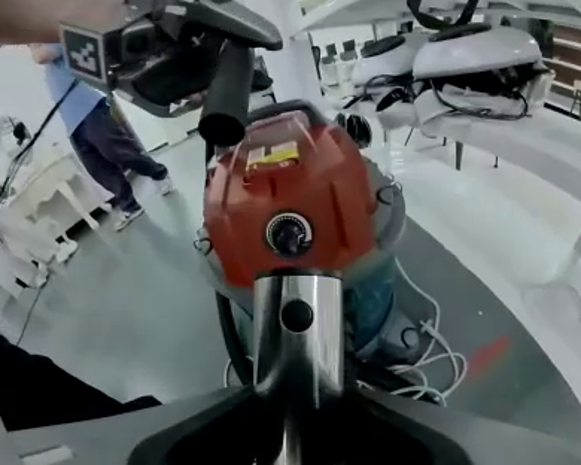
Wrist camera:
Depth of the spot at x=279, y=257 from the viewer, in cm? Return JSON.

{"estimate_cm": 21.0}

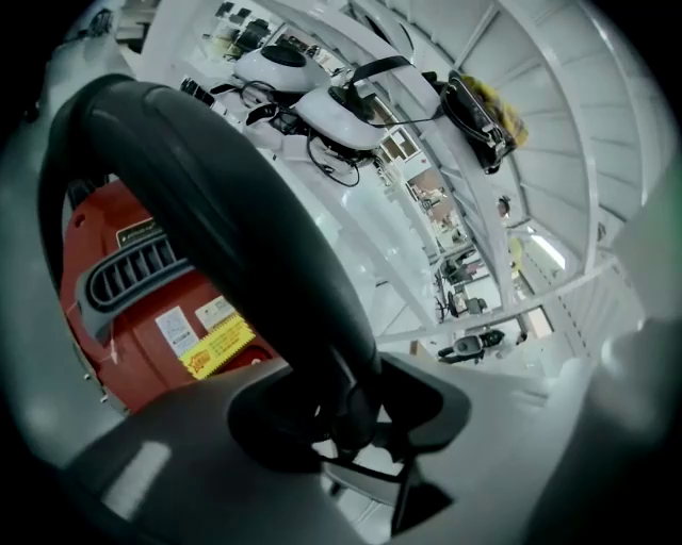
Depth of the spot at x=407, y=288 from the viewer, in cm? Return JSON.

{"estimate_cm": 60.3}

